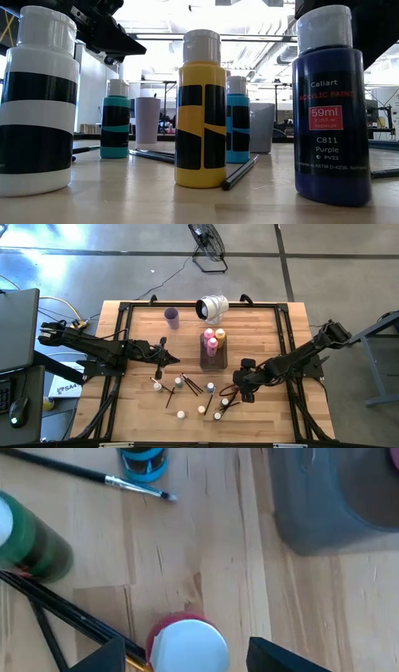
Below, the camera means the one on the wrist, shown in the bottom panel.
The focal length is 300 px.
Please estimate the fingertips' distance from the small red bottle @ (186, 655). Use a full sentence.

Right now, the small red bottle @ (186, 655) is 0.7 centimeters from the gripper tips.

